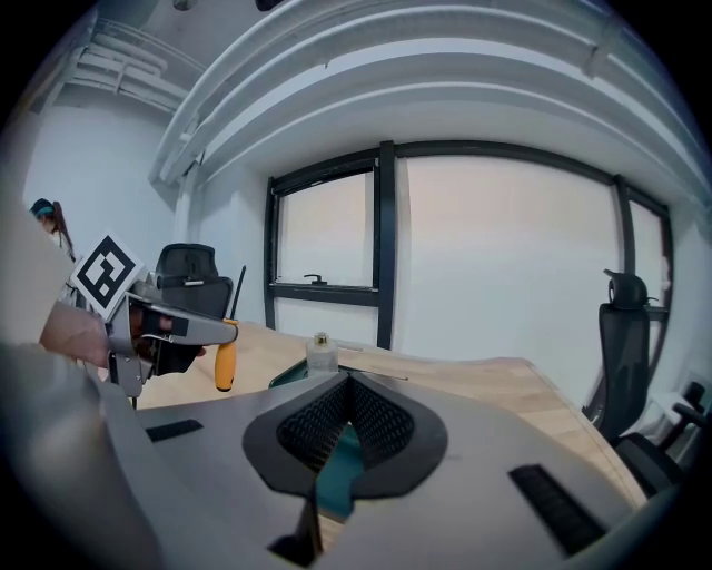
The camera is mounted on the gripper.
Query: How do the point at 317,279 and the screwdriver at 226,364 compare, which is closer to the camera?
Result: The screwdriver at 226,364
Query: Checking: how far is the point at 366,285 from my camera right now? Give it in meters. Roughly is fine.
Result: Roughly 0.94 m
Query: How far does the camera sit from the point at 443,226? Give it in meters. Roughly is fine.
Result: Roughly 0.78 m
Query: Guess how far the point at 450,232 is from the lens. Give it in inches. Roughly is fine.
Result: Roughly 30 in
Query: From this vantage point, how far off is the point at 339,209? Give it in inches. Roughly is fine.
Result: Roughly 38 in
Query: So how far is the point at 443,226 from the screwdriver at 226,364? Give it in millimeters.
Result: Roughly 952 mm
